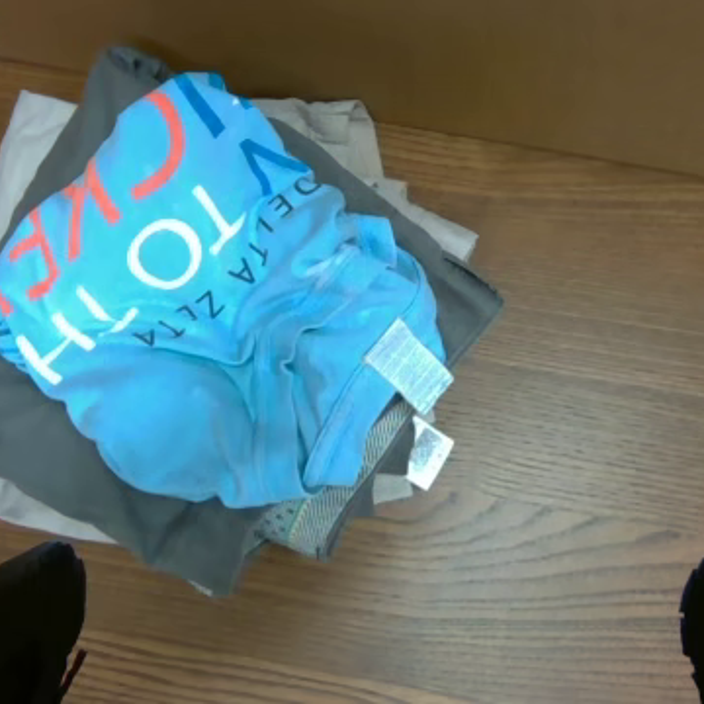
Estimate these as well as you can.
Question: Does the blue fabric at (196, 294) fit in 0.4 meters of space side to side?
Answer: Yes

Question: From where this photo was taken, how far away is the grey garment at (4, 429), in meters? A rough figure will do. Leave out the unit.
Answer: 0.33

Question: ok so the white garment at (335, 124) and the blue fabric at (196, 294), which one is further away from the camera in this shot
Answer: white garment

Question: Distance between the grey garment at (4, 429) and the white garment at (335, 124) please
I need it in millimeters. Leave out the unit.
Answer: 284

